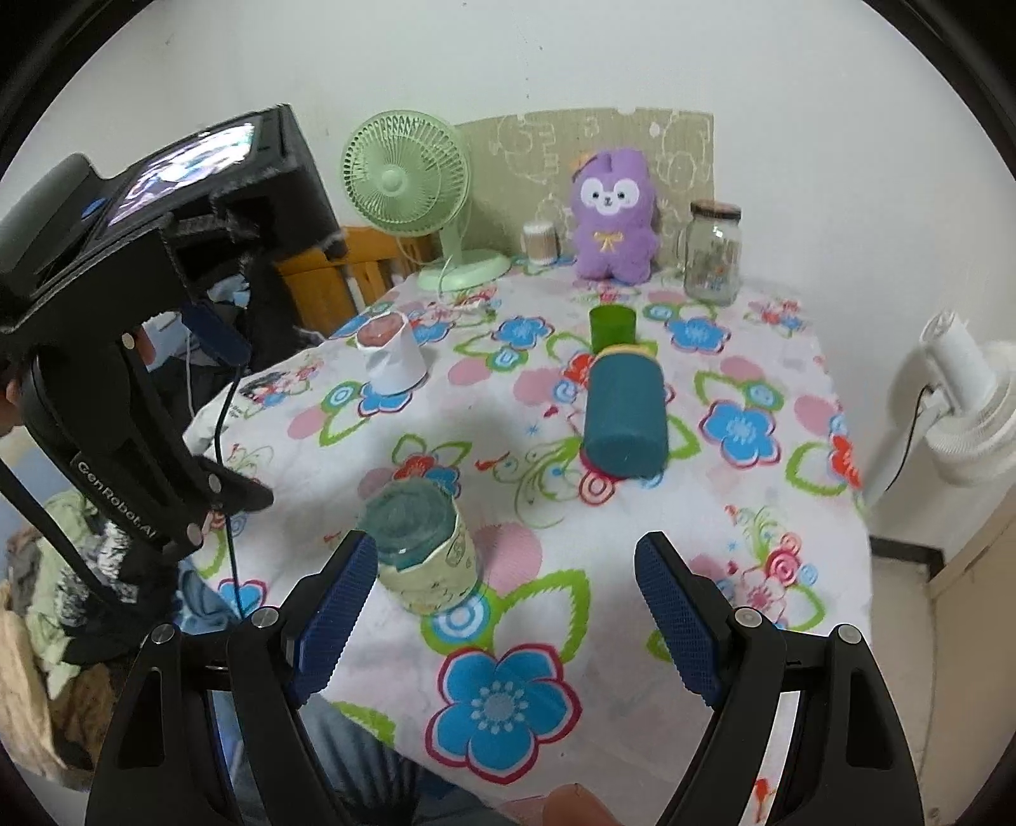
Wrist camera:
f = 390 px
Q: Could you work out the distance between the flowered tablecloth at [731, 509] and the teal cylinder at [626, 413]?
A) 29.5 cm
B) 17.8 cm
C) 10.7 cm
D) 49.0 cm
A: C)
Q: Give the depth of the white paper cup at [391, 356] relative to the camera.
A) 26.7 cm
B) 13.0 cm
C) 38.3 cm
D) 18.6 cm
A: C)
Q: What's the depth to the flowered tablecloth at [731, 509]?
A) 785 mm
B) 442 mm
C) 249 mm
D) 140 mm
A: C)
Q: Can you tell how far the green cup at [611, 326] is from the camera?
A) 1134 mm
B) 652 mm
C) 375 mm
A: C)
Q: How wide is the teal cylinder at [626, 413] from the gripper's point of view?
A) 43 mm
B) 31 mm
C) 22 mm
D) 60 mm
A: D)
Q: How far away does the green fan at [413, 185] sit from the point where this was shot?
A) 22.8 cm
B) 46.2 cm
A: B)
